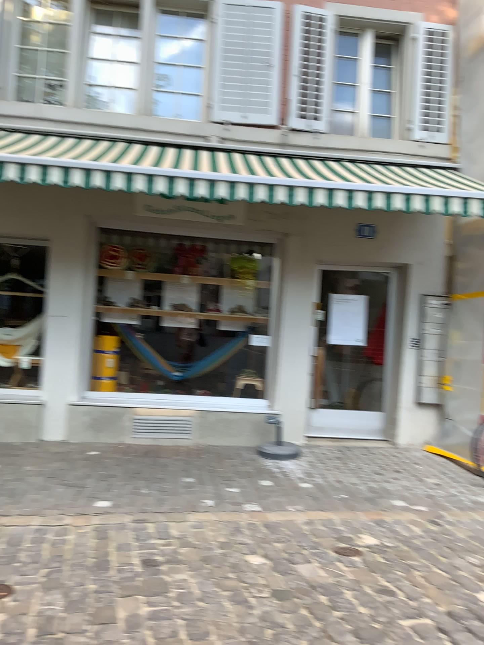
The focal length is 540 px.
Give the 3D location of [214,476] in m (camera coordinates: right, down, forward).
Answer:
(-0.24, 1.44, 4.81)

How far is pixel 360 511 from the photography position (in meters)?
4.04

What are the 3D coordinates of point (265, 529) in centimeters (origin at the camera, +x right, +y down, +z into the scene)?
(16, 144, 362)

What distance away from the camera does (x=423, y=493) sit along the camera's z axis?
449 cm

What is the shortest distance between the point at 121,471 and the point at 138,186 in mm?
2503

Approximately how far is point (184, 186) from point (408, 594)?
3.38 m

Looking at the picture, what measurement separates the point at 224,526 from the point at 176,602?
40.1 inches

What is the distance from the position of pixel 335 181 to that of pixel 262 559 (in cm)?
315

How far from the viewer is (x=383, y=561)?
3197mm

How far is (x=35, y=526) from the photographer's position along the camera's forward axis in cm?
356

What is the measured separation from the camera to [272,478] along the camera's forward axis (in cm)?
480

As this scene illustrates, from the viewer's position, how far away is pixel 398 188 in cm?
472

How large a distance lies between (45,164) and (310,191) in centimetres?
221

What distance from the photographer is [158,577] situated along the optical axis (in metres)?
2.90

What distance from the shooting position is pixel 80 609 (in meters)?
2.56

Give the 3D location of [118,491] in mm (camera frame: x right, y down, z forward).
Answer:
(-975, 1400, 4281)

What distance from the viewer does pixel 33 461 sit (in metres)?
4.95
